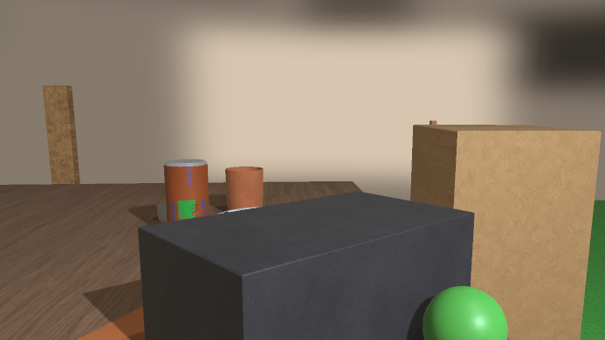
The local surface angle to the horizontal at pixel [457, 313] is 49°.
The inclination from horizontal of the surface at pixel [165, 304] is 90°.
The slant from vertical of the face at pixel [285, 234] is 90°.
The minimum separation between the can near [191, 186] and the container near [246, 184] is 112mm.
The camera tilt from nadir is 82°.
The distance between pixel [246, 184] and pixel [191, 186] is 175mm.
